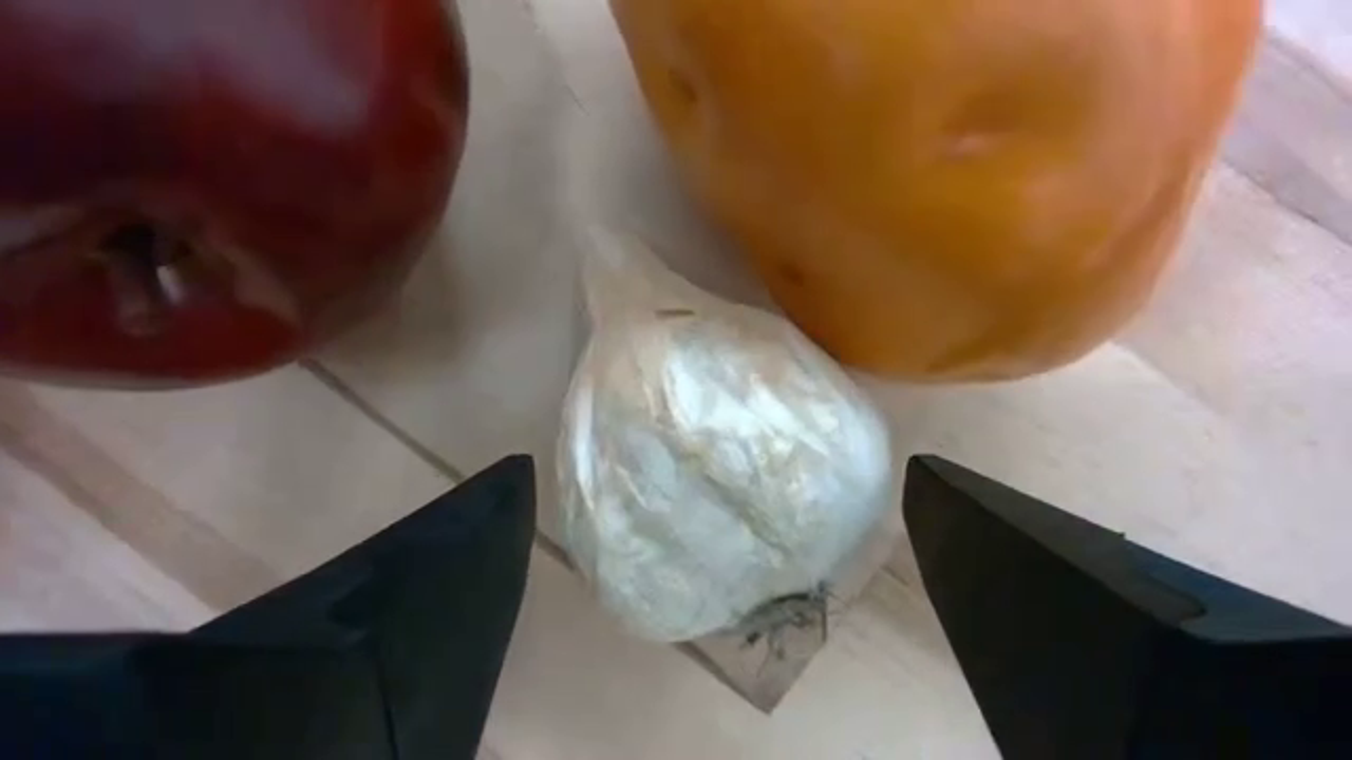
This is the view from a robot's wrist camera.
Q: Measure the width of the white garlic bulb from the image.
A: 4.0 centimetres
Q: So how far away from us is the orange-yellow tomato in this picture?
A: 6.2 centimetres
